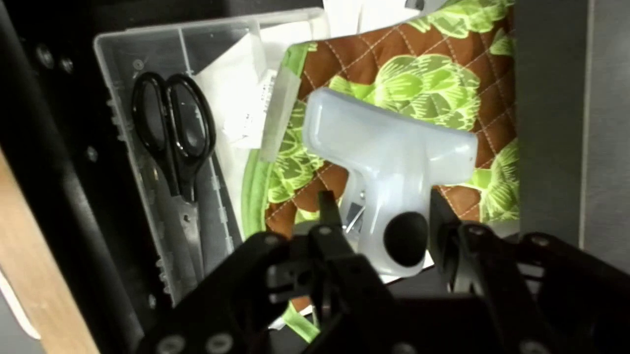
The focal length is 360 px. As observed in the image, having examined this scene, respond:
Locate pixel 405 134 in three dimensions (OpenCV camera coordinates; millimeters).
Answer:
(39, -18, 156)

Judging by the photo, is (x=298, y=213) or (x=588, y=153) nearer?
(x=588, y=153)

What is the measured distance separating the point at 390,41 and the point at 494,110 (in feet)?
0.279

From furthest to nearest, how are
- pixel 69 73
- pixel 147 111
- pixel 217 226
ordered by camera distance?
1. pixel 217 226
2. pixel 147 111
3. pixel 69 73

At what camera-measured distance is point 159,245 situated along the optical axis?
0.225m

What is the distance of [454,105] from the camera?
227 mm

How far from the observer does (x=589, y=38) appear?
0.154 metres

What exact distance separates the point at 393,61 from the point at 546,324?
0.549ft

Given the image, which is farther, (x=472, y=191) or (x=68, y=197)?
(x=472, y=191)

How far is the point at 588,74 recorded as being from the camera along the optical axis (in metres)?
0.158

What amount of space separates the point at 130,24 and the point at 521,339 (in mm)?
235

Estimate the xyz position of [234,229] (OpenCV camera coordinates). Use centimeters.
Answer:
(-5.6, 3.6, 24.9)

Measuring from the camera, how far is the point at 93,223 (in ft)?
0.573

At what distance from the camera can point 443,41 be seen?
0.214m

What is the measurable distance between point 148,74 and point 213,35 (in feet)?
0.159

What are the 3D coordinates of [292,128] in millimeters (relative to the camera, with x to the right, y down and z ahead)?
(-13, -27, 198)

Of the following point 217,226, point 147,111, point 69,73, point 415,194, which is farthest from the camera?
point 217,226

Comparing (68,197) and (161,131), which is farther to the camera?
(161,131)

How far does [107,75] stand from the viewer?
196 millimetres

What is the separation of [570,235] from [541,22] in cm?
10.9

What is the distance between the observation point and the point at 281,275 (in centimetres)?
11.4

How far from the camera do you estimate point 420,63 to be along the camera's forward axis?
0.705ft

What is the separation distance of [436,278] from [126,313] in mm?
256
